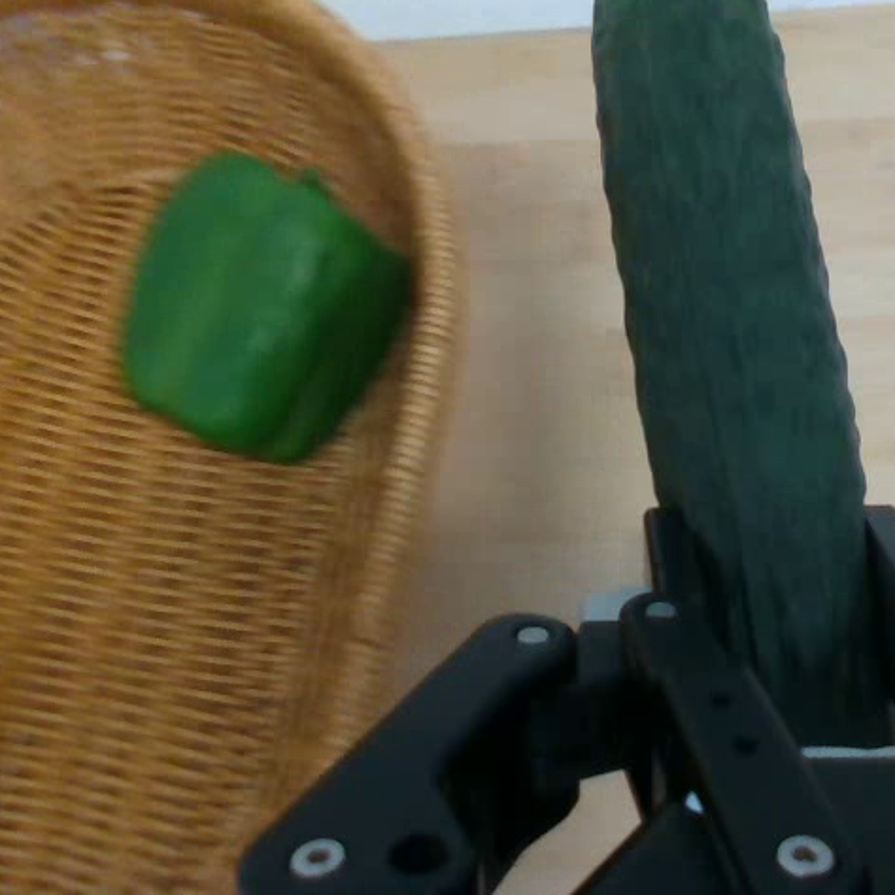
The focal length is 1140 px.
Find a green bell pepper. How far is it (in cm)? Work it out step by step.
Location: (259, 327)
Opposite edges: (179, 424), (333, 196)
Size in pixels = √((333 - 179)² + (424 - 196)²) = 275 px
Real size ≈ 7.6 cm
Distance from the camera = focal length · real size / size in pixels = 1140 · 7.6 / 275 = 31.5 cm
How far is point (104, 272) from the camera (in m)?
0.392
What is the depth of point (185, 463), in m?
0.367
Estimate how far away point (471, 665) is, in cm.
13.6
